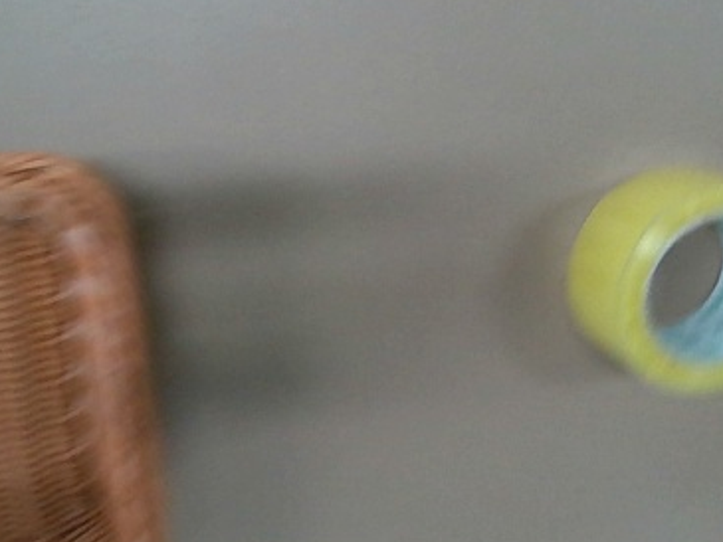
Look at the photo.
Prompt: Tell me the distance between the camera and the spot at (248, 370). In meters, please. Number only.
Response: 0.395

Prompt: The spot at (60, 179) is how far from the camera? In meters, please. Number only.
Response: 0.298

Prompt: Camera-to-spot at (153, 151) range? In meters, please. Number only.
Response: 0.354

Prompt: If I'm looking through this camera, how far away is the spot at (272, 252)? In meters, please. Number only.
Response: 0.381

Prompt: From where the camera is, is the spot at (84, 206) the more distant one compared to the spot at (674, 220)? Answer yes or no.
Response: no

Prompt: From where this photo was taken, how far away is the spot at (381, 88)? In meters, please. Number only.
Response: 0.374

